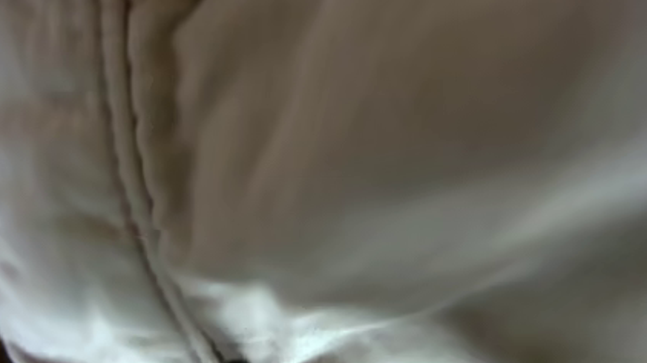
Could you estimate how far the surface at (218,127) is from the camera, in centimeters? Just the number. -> 9.1
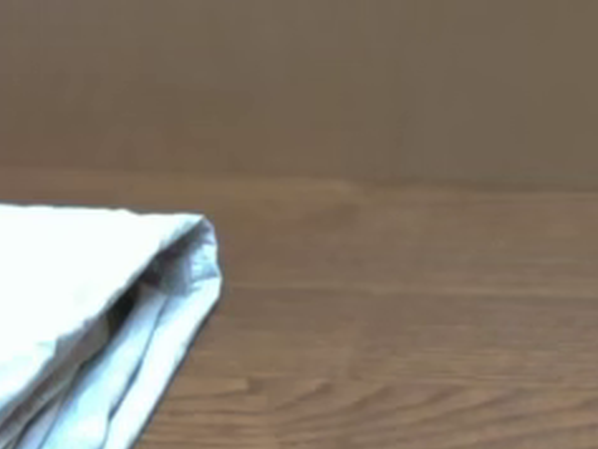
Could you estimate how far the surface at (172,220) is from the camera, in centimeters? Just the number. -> 44.7
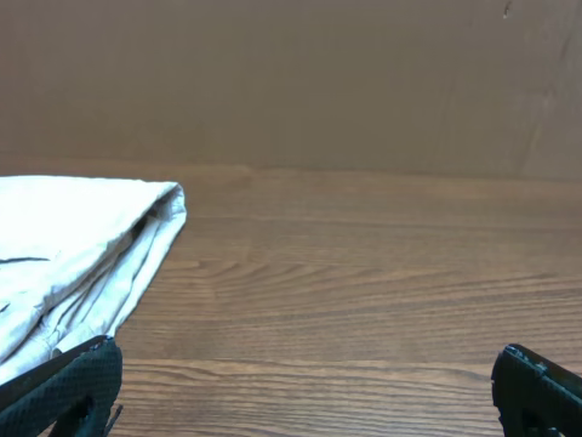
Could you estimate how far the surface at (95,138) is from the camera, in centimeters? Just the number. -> 59.5
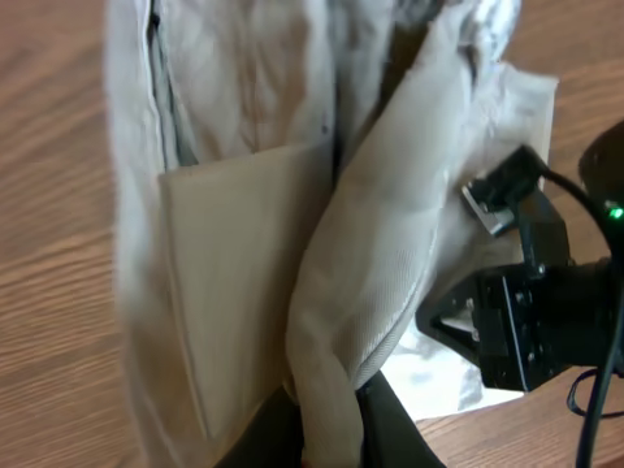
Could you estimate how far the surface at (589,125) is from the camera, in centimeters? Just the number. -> 31.2
